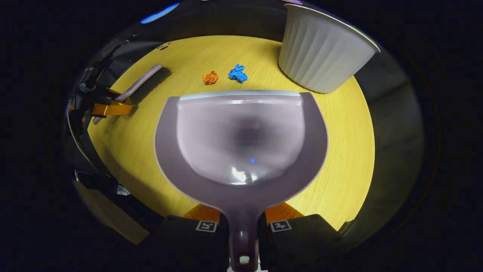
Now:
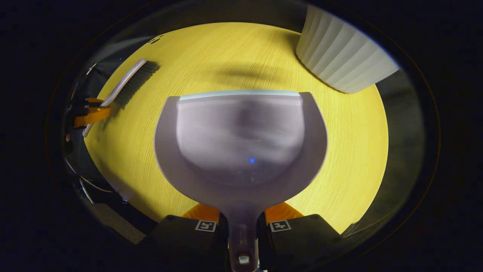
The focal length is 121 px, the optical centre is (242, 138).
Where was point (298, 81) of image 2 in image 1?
[279, 85]
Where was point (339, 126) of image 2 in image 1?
hidden
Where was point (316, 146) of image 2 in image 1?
on the gripper
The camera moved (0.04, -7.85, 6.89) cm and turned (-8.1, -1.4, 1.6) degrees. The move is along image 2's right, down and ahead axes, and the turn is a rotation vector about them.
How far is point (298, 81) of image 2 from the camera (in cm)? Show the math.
Same point in image 1: (279, 85)
Lens distortion: too large to triangulate
Estimated depth ≈ 16.1 cm
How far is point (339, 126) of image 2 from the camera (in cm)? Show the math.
Same point in image 1: hidden, so can't triangulate
Estimated depth ≈ 14.8 cm
